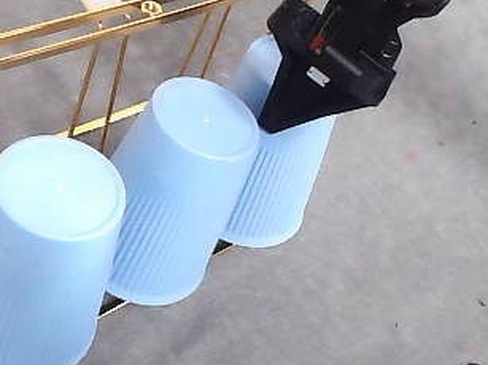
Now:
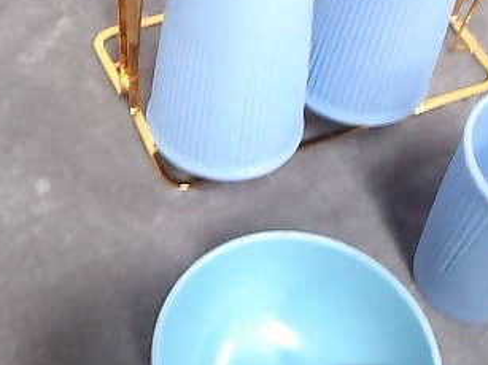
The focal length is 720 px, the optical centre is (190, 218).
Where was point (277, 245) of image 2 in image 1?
out of view
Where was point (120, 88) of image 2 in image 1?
out of view
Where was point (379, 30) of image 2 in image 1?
[179, 234]
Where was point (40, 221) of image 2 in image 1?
out of view
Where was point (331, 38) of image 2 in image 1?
[135, 238]
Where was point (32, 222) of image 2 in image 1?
out of view
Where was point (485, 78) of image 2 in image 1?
hidden
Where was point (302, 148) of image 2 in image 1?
[108, 311]
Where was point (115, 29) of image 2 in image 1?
out of view
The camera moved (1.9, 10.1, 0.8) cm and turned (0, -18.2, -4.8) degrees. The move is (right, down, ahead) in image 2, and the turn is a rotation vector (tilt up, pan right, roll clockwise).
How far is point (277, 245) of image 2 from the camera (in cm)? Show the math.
Same point in image 1: out of view, so can't triangulate
Depth ≈ 33.2 cm
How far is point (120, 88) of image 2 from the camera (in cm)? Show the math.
Same point in image 1: out of view, so can't triangulate
Depth ≈ 43.6 cm
